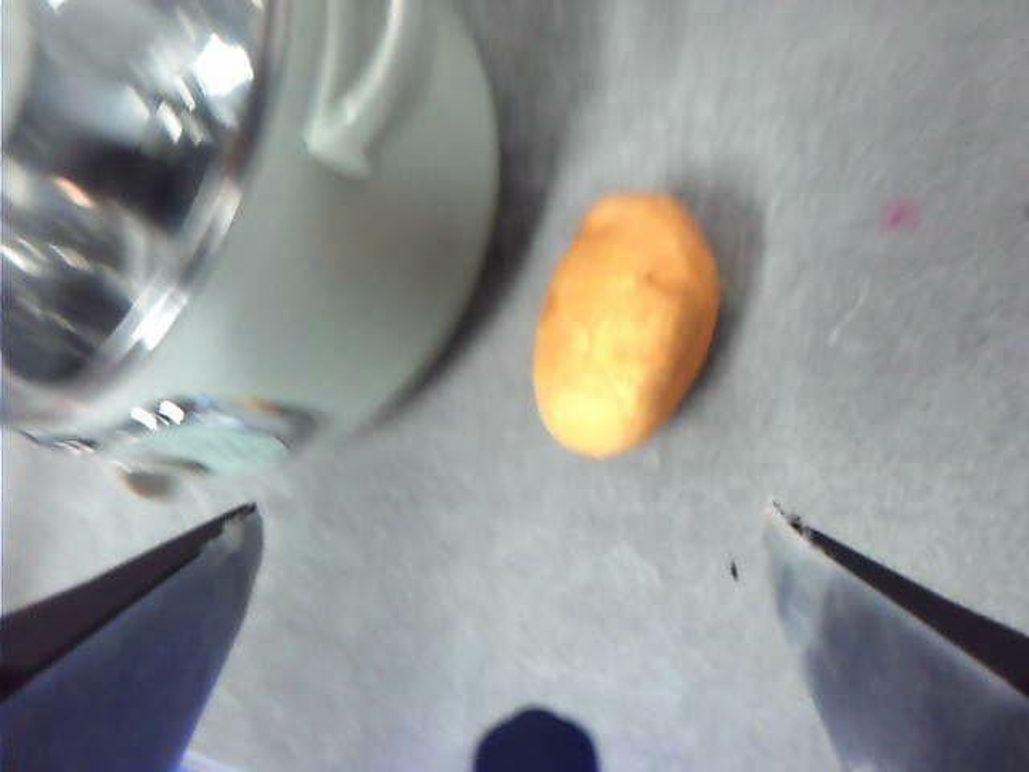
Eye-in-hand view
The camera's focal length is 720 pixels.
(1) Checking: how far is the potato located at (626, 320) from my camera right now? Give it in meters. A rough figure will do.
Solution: 0.23 meters
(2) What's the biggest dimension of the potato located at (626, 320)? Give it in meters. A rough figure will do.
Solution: 0.09 meters
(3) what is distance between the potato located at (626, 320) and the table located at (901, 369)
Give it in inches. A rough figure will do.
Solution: 4 inches
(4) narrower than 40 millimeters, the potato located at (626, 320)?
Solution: no
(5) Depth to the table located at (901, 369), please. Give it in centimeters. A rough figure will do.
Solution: 24 centimeters
